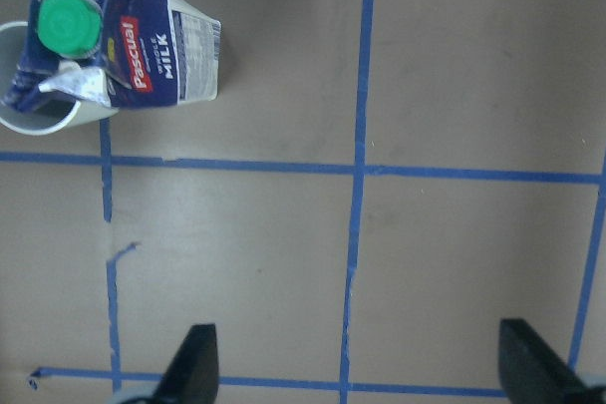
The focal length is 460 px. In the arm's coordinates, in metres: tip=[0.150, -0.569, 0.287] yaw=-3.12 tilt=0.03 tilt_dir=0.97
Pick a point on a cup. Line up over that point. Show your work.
Cup: at (12, 30)
Spot straight below the gripper: (339, 183)
Error right in the image ~ -0.236 m
Error up in the image ~ 0.135 m
Image right, in the arm's axes = (cos(yaw), sin(yaw)) = (cos(-3.12), sin(-3.12)) = (-1.000, -0.022)
Image up, in the arm's axes = (-sin(yaw), cos(yaw)) = (0.022, -1.000)
Move = error right * image right + error up * image up = -0.236 * (-1.000, -0.022) + 0.135 * (0.022, -1.000) = (0.239, -0.130) m
Goal = tip + move = (0.150, -0.569) + (0.239, -0.130) = (0.389, -0.699) m
Distance to move = sqrt(0.239**2 + (-0.130)**2) = 0.272 m
Lined up already (within 0.02 m)? 0.272 >= 0.02, so no
